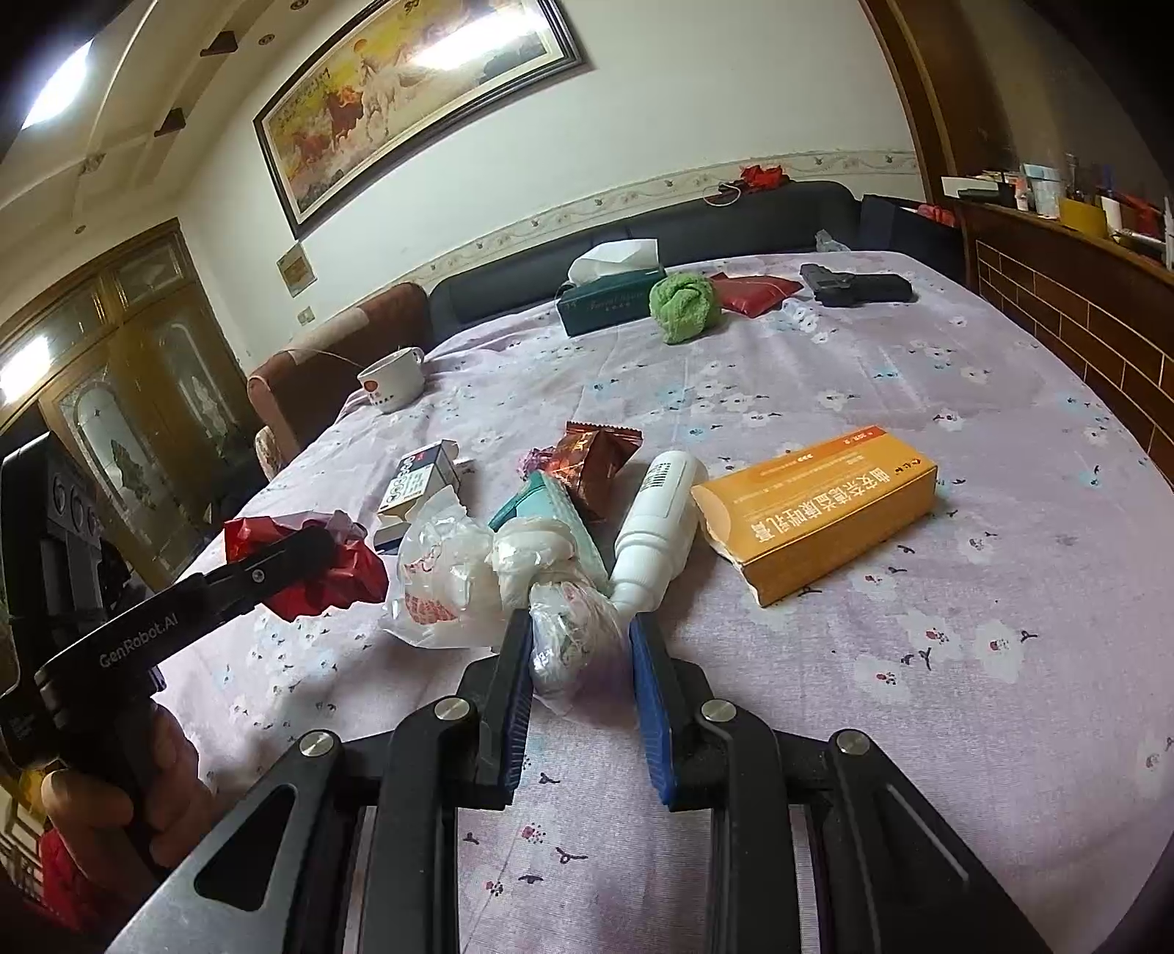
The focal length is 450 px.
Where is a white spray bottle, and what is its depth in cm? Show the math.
Position in the image: (654, 541)
Endpoints: (620, 529), (688, 554)
Span in the image = sqrt((688 - 620)^2 + (554 - 529)^2) = 72 px
Actual span: about 2.9 cm
Depth = focal length * actual span / span in the image = 450 * 2.9 / 72 = 18.1 cm
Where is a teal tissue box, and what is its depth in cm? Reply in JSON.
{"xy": [613, 299], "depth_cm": 51.0}
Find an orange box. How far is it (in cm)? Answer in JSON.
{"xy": [792, 518], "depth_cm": 15.6}
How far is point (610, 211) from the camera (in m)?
1.515
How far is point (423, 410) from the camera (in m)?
0.488
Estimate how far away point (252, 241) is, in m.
1.999
